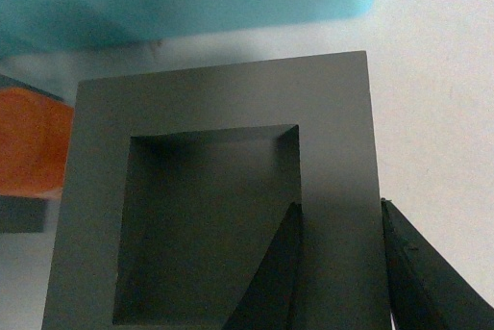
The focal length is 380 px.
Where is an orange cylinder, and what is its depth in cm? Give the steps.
Pixel: (27, 124)
Opposite edges: (22, 195), (30, 91)
Apparent size = sqrt((30 - 22)^2 + (195 - 91)^2) = 104 px
True size ≈ 4.6 cm
Depth = focal length * true size / apparent size = 380 * 4.6 / 104 = 16.8 cm
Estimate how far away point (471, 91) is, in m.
0.199
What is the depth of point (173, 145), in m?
0.113
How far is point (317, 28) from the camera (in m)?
0.227
